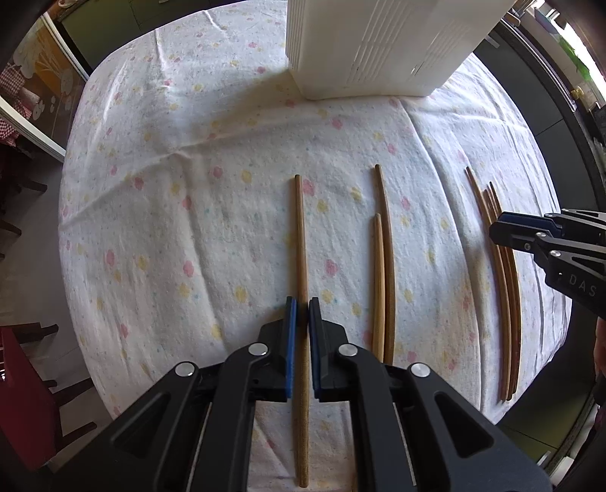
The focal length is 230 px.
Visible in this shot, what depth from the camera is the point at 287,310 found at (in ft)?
0.358

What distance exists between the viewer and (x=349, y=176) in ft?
0.465

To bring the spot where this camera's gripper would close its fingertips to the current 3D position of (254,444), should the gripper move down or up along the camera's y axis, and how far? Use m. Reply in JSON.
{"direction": "down", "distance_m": 0.097}

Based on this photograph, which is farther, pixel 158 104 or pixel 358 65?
pixel 158 104

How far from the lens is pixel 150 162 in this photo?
131 millimetres

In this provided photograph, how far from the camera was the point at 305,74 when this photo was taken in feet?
0.400

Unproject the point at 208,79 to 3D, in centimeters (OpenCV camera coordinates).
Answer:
(-7.6, -13.9, 14.4)

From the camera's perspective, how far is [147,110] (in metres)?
0.136

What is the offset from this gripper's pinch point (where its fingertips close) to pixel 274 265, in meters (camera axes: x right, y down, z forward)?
(-0.015, -0.025, 0.000)

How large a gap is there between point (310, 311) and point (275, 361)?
0.121 feet

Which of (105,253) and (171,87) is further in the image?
(171,87)

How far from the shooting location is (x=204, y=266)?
12.7 cm

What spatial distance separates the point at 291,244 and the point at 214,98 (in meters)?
0.126

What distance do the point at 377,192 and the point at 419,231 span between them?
1.53 inches

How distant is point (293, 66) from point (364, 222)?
0.411 feet

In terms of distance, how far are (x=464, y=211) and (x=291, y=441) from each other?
209mm

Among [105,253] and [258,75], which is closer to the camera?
[105,253]

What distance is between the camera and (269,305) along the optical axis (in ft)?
0.418

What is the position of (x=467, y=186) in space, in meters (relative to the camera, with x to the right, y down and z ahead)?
(0.140, -0.052, 0.154)

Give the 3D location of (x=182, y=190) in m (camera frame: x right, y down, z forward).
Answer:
(-0.075, -0.036, 0.131)

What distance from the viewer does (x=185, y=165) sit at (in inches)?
5.22

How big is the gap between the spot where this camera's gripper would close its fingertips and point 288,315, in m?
0.027

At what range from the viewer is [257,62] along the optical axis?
0.493 feet

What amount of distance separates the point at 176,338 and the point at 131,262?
0.186 feet

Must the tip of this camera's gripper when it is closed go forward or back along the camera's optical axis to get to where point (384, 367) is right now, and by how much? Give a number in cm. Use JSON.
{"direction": "back", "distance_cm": 5.9}
